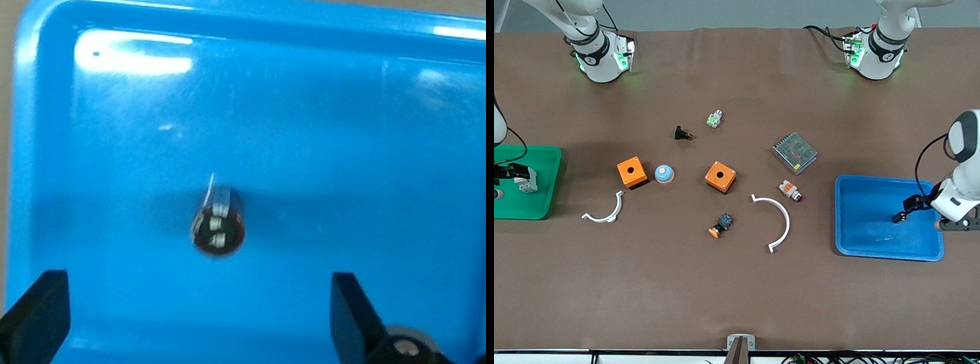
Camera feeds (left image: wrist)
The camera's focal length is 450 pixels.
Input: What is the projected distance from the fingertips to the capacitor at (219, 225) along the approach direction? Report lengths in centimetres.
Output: 8.5 centimetres
